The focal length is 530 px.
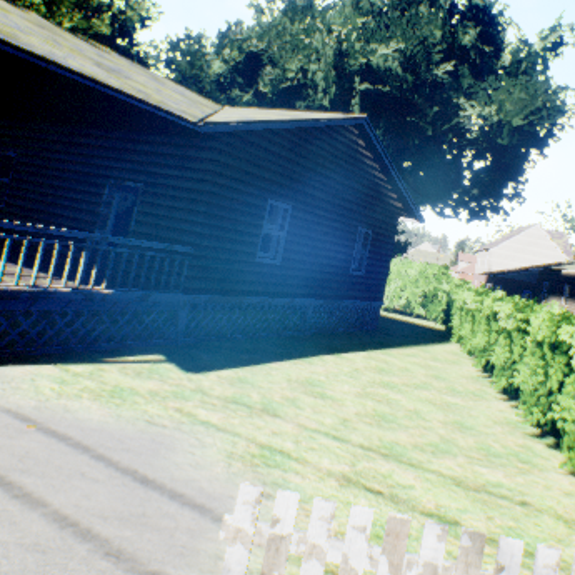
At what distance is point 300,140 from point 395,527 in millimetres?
12266

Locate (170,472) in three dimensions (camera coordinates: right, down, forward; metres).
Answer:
(-1.14, 1.86, 6.13)

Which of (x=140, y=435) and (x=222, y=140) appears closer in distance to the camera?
(x=140, y=435)

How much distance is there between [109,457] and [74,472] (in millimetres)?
471

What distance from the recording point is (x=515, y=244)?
64.9 metres

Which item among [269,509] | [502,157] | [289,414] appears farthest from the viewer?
[502,157]

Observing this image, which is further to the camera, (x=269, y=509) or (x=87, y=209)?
(x=87, y=209)

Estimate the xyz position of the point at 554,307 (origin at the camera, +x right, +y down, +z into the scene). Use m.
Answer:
(5.29, 0.39, 10.01)

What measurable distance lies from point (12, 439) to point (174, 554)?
104 inches

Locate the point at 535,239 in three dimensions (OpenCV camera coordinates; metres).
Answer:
(32.03, -6.23, 64.41)

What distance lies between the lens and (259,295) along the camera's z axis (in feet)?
46.1

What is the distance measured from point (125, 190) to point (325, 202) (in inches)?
397

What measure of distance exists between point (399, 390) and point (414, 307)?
59.1 ft

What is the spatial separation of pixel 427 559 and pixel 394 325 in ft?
66.4

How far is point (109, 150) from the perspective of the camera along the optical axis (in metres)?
13.7

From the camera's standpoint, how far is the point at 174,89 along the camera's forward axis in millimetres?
14644

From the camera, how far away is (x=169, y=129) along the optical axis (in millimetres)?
11811

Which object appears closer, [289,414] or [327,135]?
[289,414]

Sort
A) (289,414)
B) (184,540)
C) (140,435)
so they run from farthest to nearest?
(289,414) > (140,435) > (184,540)

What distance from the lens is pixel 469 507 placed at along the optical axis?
246 inches

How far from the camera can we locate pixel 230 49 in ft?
117

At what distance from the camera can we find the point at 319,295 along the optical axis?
16.4m

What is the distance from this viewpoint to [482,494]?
21.9 ft
